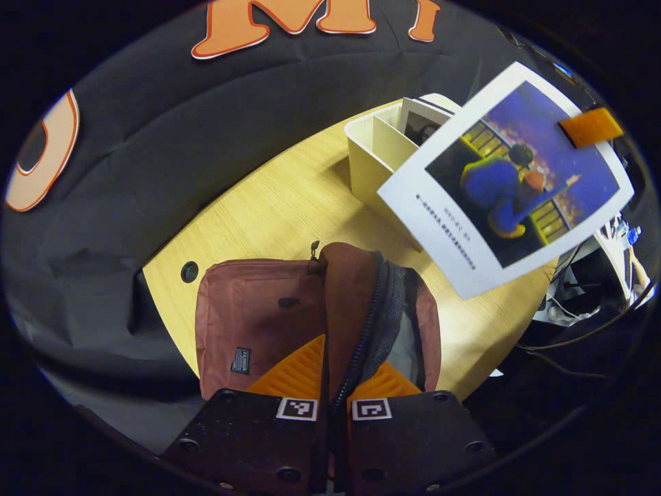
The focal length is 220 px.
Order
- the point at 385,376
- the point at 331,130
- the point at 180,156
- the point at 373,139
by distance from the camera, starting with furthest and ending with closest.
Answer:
the point at 331,130, the point at 373,139, the point at 180,156, the point at 385,376

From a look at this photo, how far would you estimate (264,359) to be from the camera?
0.909 ft

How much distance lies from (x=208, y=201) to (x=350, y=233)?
0.341m

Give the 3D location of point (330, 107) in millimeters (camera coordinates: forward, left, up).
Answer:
(427, 0, 383)

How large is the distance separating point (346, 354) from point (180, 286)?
0.448 meters

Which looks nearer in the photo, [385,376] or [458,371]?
[385,376]

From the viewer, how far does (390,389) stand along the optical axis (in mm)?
79

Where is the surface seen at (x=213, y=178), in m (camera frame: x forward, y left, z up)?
(0.394, 0.243, 0.165)

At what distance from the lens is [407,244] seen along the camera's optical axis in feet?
1.384

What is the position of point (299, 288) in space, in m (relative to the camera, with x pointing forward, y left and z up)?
(0.334, 0.048, -0.072)

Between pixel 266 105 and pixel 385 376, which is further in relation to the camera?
pixel 266 105

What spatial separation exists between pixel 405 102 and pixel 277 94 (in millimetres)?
230

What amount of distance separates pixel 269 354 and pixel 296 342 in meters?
0.047

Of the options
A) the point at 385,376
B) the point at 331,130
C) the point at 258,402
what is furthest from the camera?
the point at 331,130

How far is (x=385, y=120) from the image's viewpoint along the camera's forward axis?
0.354m

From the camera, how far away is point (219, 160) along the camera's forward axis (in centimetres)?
36.2

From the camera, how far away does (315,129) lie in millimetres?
488

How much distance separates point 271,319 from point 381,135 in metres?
0.410

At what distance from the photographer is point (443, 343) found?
13.62 inches

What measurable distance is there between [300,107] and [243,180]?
0.808 feet

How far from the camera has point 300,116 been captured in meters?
0.401

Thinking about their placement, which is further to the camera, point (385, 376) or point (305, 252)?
point (305, 252)

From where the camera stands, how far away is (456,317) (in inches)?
14.23
